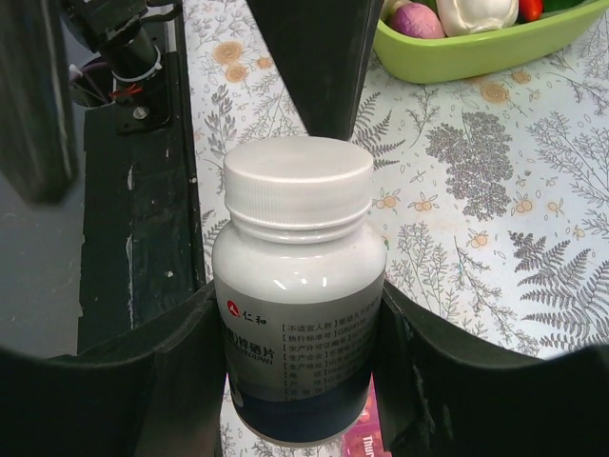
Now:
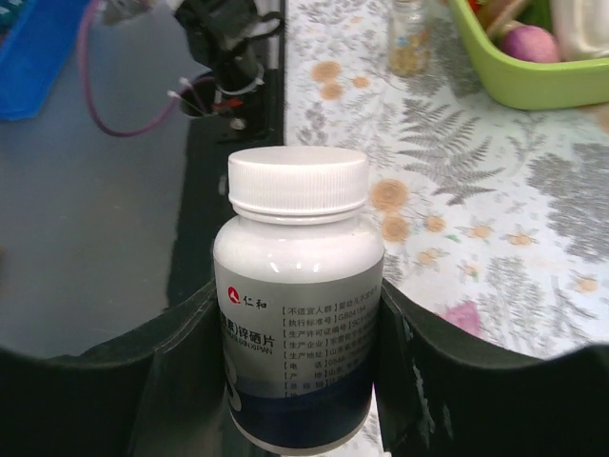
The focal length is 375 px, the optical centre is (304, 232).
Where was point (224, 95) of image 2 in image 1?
[120, 82]
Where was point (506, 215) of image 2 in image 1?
[410, 184]
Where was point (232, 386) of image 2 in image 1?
on the gripper
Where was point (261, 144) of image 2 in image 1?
[167, 132]
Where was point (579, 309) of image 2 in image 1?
[476, 263]
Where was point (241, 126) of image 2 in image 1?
[142, 114]
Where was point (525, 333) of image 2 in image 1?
[433, 290]
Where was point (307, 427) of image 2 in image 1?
moved
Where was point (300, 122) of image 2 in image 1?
[206, 107]
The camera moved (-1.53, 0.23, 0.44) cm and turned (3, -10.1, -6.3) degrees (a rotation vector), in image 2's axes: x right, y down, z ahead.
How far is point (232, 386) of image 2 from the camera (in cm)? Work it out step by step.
Same point in image 1: it moves with the camera, so can't triangulate
Depth by eye: about 11.4 cm
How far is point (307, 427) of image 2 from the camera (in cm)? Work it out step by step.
Same point in image 1: it moved, so can't triangulate
Depth by eye: about 10.7 cm
